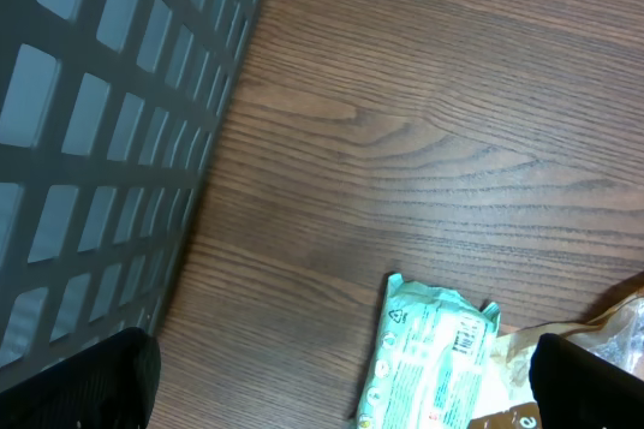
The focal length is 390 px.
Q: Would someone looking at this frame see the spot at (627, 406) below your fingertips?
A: yes
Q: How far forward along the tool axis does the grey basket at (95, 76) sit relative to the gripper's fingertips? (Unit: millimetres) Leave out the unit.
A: 56
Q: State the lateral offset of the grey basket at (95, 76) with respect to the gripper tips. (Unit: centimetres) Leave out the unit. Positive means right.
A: -7.5
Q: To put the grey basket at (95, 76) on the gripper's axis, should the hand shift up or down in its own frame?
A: up
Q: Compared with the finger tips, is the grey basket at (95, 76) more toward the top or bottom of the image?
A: top
